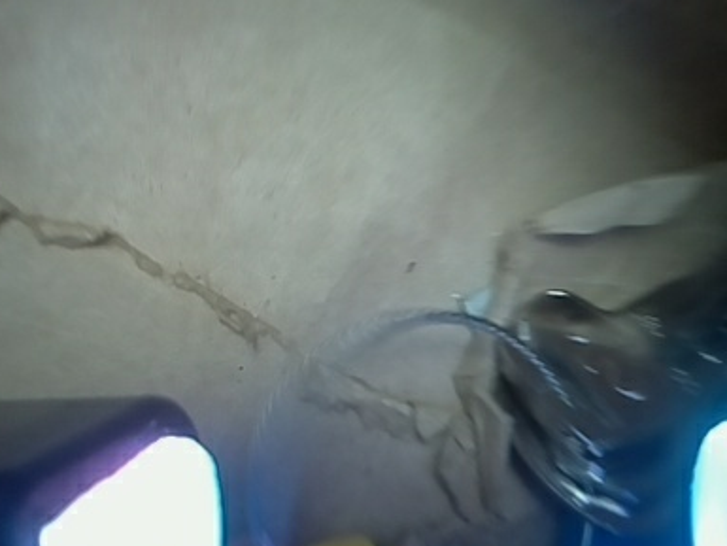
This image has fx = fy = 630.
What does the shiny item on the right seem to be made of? Probably glossy plastic
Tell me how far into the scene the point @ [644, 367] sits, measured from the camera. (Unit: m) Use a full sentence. The distance from the camera to the point @ [644, 367] is 0.096 meters.
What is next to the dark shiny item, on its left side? Torn-looking, pale beige material
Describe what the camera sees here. A pale, greyish surface fills most of the view, with a ragged brownish crack or seam running across it. On the right is a dark, shiny, crumpled-looking item with a thin curved strand in front of it. Two very bright, bluish-white glowing shapes, probably parts of the gripper, show at the lower left and right edges.
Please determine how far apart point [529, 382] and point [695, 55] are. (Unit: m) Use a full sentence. As the crow flies, point [529, 382] to point [695, 55] is 0.068 meters.
